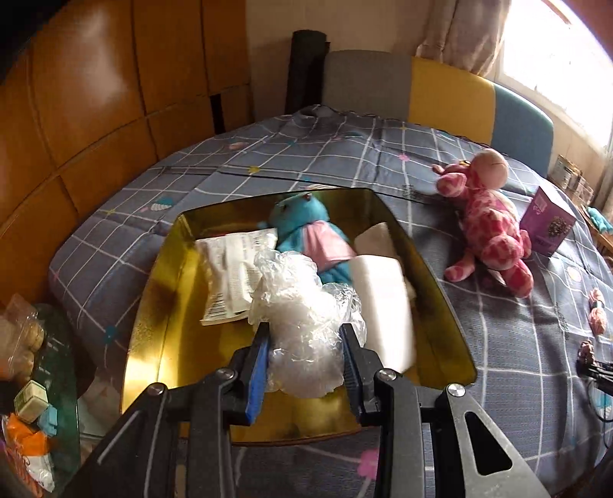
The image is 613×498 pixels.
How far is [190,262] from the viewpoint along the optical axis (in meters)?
0.292

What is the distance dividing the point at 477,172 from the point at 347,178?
24.6 centimetres

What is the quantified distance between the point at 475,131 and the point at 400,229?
0.881 metres

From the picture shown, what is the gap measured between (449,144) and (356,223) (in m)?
0.570

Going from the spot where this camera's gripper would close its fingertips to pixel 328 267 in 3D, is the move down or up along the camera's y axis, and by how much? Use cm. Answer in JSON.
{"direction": "up", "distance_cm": 3.4}

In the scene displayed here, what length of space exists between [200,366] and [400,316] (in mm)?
188

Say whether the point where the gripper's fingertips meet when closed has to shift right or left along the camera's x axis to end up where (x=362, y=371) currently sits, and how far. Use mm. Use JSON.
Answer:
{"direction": "right", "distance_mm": 22}

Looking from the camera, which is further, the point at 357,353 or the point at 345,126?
the point at 345,126

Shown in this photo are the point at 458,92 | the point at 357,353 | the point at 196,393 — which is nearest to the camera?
the point at 196,393

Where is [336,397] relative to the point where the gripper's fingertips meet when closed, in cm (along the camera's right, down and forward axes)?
(2.7, 7.4, 4.4)

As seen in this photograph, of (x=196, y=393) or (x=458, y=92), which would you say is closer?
(x=196, y=393)

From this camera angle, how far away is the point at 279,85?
40.41 inches

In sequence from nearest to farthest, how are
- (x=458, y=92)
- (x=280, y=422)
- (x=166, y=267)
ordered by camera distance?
(x=280, y=422) < (x=166, y=267) < (x=458, y=92)

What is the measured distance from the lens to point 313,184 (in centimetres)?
41.4

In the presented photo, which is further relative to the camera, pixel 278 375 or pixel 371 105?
pixel 371 105

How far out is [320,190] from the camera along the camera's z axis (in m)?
0.303

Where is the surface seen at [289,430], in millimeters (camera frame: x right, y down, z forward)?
(-12, 131, 157)

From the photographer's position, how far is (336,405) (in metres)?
0.170

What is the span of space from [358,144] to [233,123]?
834mm

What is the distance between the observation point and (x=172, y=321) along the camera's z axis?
229mm

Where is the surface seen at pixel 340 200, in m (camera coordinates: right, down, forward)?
(0.051, -0.093, 0.314)

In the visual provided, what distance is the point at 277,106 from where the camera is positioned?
44.31 inches

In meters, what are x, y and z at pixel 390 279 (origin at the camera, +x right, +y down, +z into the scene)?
(0.073, 0.010, 0.190)

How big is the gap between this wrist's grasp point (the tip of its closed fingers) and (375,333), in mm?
64

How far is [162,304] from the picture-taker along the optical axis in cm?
22.1

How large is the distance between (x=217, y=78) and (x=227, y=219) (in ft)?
3.309

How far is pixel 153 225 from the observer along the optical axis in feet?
1.164
